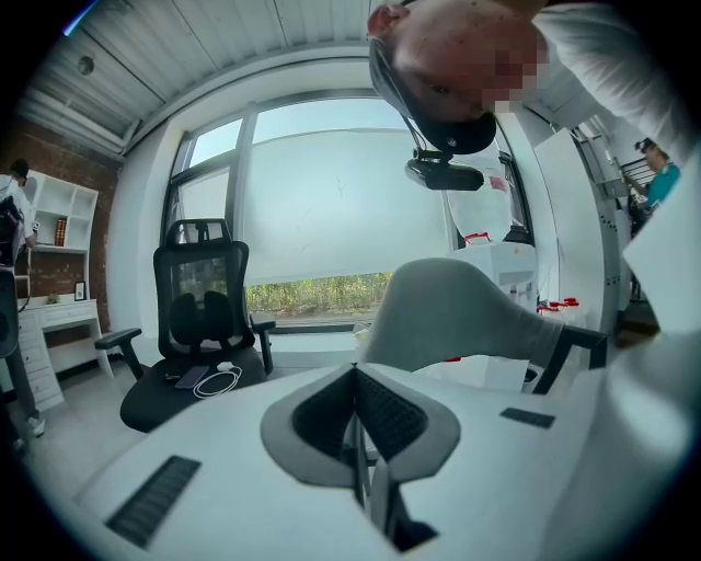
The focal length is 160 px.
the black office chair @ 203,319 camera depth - 0.62 metres
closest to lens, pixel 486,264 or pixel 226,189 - pixel 486,264
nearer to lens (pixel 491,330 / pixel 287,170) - pixel 491,330
